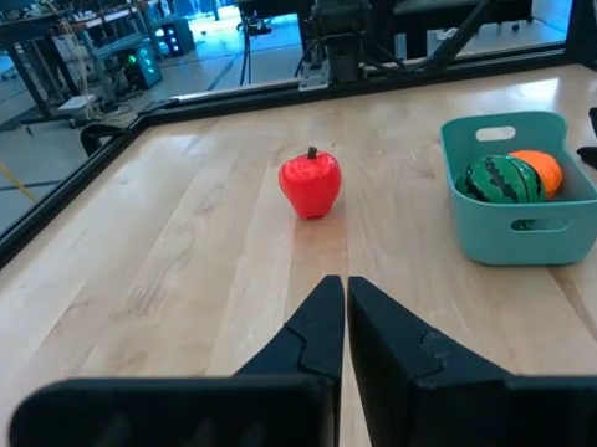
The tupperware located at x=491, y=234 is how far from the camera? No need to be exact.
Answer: around 266 mm
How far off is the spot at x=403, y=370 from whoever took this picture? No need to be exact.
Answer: around 62 mm
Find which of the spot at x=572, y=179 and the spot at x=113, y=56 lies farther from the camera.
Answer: the spot at x=113, y=56
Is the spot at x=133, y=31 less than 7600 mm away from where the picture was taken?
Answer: yes
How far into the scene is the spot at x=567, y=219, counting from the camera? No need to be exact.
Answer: around 248 mm
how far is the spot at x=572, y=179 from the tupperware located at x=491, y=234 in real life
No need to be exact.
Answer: around 91 mm
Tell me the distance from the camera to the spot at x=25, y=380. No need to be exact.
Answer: around 283 mm
